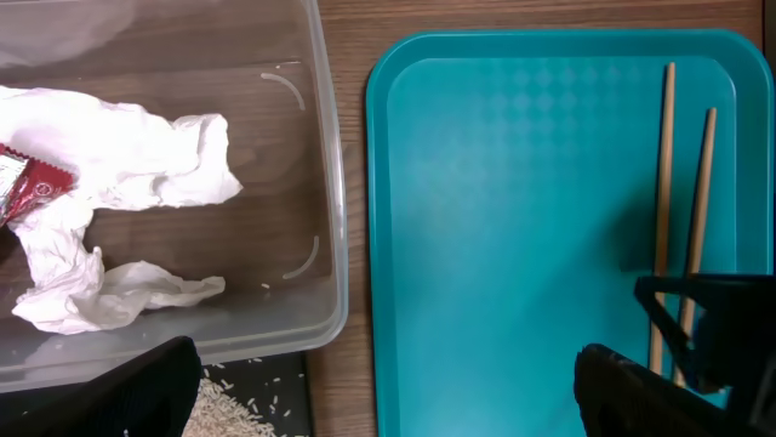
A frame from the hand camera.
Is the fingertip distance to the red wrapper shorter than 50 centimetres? yep
